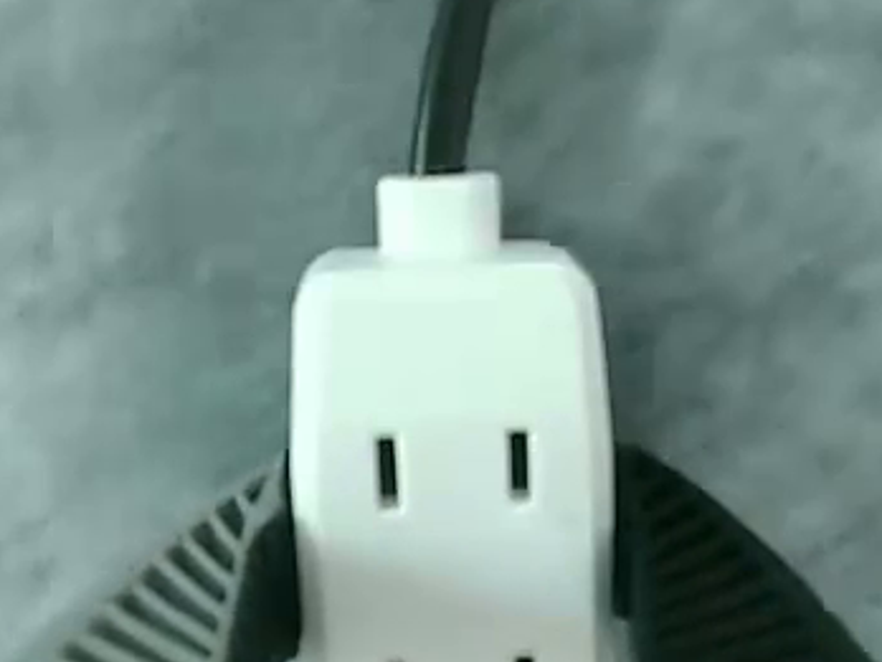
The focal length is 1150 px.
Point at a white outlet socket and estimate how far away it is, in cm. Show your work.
Position in the image: (452, 391)
Edge pixels: (293, 482), (609, 464)
Apparent size = √((609 − 293)² + (482 − 464)²) = 317 px
True size ≈ 2.7 cm
Depth = focal length × true size / apparent size = 1150 × 2.7 / 317 = 9.8 cm
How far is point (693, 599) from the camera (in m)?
0.090
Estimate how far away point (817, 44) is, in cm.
10.4
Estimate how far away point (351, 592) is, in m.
0.100
